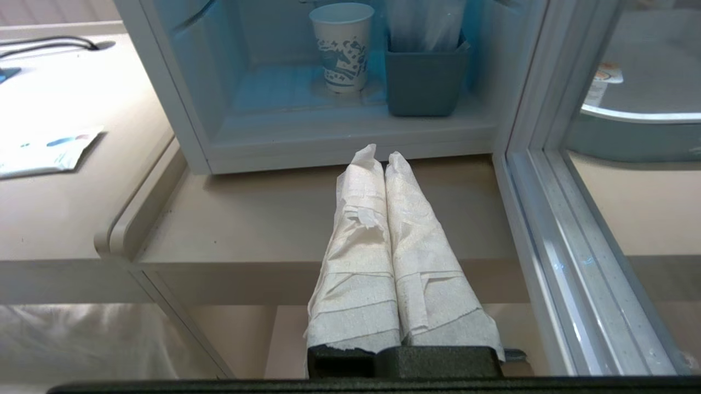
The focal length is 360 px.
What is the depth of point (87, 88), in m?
0.650
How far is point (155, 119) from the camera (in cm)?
54.9
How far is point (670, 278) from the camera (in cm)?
34.8
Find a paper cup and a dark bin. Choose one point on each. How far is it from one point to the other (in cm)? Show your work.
Paper cup: pixel (342, 19), depth ≈ 41.9 cm
Dark bin: pixel (424, 73), depth ≈ 36.2 cm
Difference in the image plane ≈ 12.0 cm
Depth difference = 41.9 - 36.2 = 5.7 cm
Total distance = √(difference in the image plane² + depth difference²) = √(12.0² + 5.7²) = 13.3 cm
